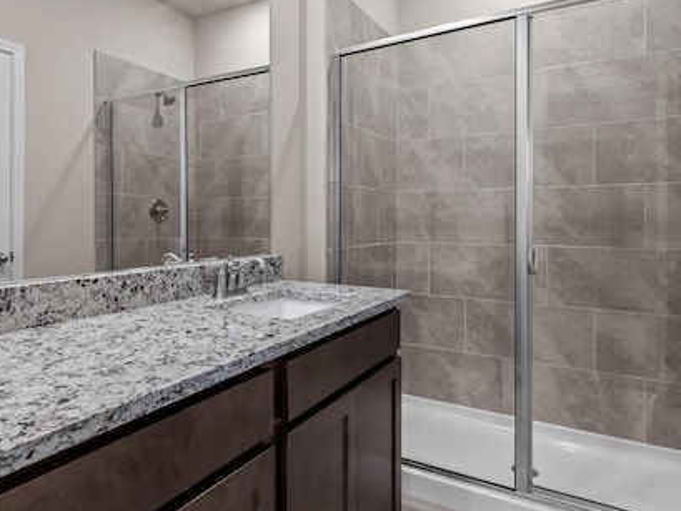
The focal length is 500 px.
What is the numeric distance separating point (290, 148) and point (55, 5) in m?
1.11

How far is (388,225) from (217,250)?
3.90ft

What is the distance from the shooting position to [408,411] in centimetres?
270

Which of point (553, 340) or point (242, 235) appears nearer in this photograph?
point (242, 235)

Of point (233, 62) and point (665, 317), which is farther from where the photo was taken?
point (665, 317)

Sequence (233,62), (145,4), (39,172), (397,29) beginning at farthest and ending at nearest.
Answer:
1. (397,29)
2. (233,62)
3. (145,4)
4. (39,172)

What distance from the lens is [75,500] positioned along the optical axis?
61 cm

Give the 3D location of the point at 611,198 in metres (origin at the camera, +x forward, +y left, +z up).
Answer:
(2.30, -1.16, 0.25)

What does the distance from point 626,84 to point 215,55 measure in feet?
5.81

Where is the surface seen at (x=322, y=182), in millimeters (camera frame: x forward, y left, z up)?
(2167, 87, 325)

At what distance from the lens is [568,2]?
1875 mm

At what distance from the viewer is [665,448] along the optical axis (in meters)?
2.34

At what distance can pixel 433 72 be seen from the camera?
8.47 feet

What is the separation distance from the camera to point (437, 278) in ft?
8.92

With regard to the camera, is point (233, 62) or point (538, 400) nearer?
point (233, 62)

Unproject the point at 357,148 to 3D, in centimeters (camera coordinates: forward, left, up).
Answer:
(238, -7, 52)

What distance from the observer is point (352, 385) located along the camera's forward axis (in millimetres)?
1358

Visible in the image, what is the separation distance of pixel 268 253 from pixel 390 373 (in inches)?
27.6

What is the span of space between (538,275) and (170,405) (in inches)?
76.1

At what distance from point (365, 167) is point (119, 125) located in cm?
138

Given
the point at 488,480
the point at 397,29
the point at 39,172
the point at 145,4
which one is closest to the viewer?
the point at 39,172

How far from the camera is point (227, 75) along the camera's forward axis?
171cm

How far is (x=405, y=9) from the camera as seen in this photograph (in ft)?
9.36
